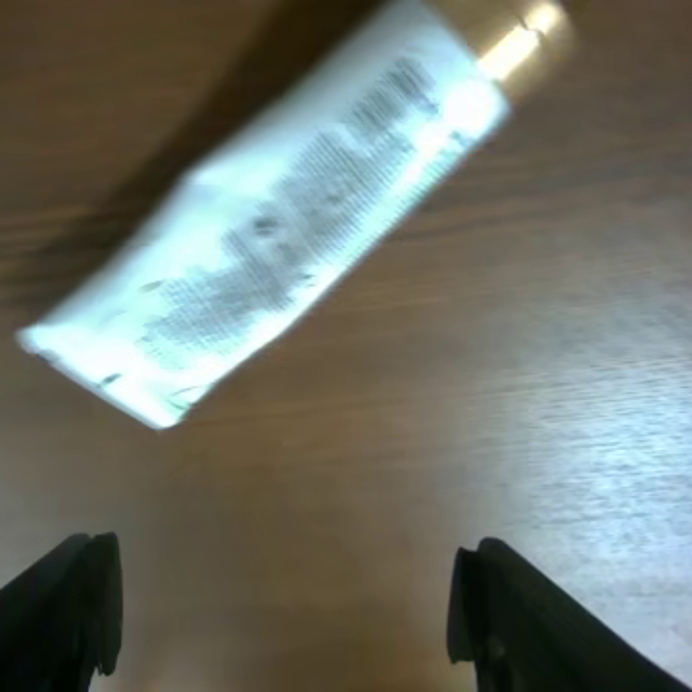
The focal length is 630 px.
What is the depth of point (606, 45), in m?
0.218
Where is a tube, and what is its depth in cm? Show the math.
Position in the image: (275, 214)
Opposite edges: (247, 129), (366, 254)
Size in the image = sqrt((366 - 247)^2 + (254 - 129)^2) = 173 px
Physical size ≈ 6.1 cm
Distance from the camera = focal length * physical size / size in the image = 630 * 6.1 / 173 = 22.2 cm
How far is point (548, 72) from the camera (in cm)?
22.2
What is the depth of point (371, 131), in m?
0.203
